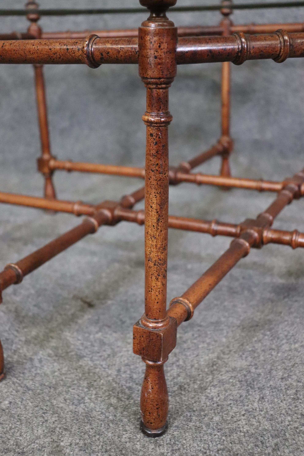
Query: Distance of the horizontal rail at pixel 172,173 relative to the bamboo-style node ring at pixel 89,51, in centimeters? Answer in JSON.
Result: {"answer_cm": 54.8}
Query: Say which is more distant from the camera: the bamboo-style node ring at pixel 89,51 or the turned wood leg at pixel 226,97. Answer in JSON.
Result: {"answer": "turned wood leg"}
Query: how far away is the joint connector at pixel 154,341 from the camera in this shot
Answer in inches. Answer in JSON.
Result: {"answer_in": 35.4}
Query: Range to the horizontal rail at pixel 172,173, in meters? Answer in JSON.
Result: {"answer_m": 1.387}
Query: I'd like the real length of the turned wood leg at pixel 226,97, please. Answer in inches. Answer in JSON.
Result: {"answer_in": 14.0}
